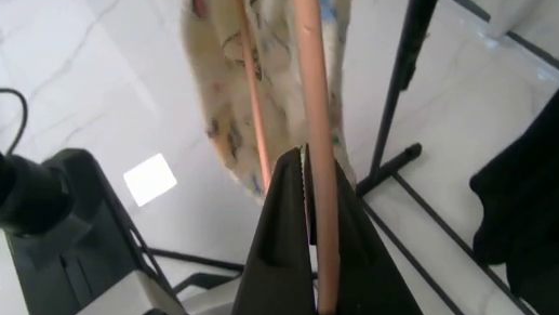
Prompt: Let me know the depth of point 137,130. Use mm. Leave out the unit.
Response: 1312

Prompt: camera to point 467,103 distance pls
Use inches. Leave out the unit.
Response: 48.3

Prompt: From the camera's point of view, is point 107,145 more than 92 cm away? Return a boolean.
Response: true

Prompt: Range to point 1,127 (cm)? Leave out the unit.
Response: 137.1

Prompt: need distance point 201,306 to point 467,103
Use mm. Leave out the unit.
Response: 1083

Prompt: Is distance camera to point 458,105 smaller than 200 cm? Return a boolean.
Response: true

